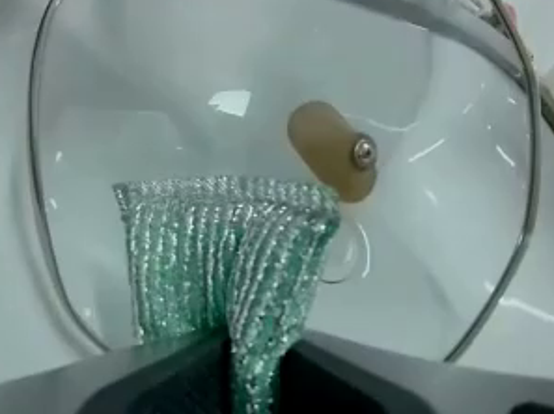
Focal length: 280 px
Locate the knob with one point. (331, 150)
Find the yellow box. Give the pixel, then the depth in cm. I'd need a view that shows the yellow box, and this one doesn't.
